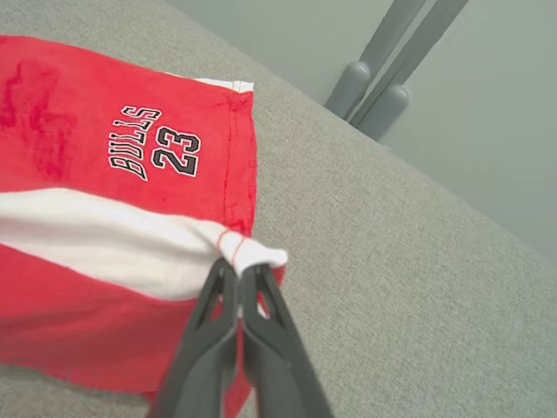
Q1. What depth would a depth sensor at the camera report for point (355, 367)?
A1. 264 millimeters

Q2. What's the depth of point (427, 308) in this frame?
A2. 309 millimeters

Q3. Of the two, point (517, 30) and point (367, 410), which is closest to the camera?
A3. Point (367, 410)

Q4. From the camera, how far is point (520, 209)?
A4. 697 millimeters

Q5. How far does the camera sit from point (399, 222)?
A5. 346 millimeters

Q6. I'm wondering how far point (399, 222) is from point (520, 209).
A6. 452 millimeters

